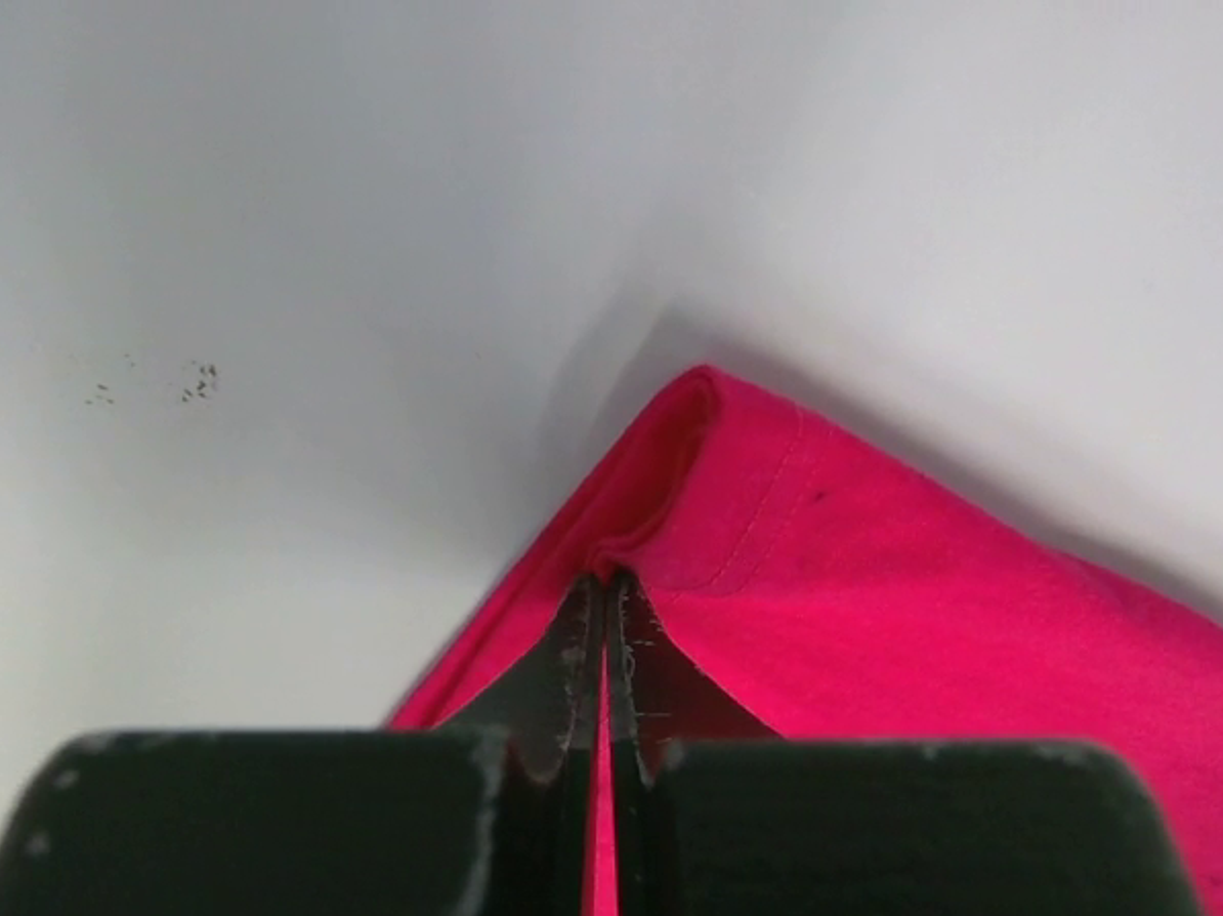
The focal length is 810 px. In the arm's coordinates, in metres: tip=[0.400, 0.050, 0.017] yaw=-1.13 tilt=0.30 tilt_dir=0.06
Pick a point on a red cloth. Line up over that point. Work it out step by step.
Red cloth: pixel (855, 603)
Going straight down, the gripper lands at: (599, 563)
Gap right in the picture ≈ 0.047 m
Gap up in the picture ≈ -0.006 m
Picture right, in the arm's axes = (cos(yaw), sin(yaw)) = (cos(-1.13), sin(-1.13)) = (0.427, -0.904)
Picture up, in the arm's axes = (-sin(yaw), cos(yaw)) = (0.904, 0.427)
Move = gap right · picture right + gap up · picture up = 0.047 · (0.427, -0.904) + (-0.006) · (0.904, 0.427) = (0.015, -0.045) m
New position = tip + move = (0.400, 0.050) + (0.015, -0.045) = (0.415, 0.005) m
Distance to move = √(0.015² + (-0.045)²) = 0.047 m
Lined up to begin with (within 0.02 m)? 0.047 ≥ 0.02, so no
